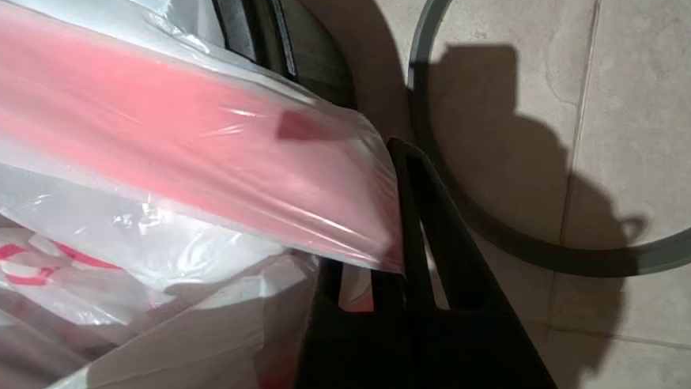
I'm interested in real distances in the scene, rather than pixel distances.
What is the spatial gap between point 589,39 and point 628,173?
93 millimetres

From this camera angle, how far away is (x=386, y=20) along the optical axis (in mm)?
349

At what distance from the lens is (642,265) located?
0.35 meters

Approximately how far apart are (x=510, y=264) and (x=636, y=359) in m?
0.11

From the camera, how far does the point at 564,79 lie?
1.100 ft

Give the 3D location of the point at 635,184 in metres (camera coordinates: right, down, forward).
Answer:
(0.194, -0.007, 0.340)

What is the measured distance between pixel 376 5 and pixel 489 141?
12.3 centimetres

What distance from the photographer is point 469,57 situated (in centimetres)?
34.4

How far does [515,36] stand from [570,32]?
0.04m

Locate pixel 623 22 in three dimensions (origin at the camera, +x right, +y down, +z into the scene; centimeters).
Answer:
(17.8, -11.1, 32.2)

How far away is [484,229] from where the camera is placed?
367 millimetres

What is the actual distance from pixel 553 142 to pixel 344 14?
6.65 inches

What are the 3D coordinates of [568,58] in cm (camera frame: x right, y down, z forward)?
(14.7, -9.0, 33.2)

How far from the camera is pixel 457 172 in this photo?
36.2cm

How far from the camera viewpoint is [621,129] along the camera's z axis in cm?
33.5

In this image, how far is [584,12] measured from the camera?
1.065 feet

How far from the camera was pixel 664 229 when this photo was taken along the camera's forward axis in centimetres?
34.2

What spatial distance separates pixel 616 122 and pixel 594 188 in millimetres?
46
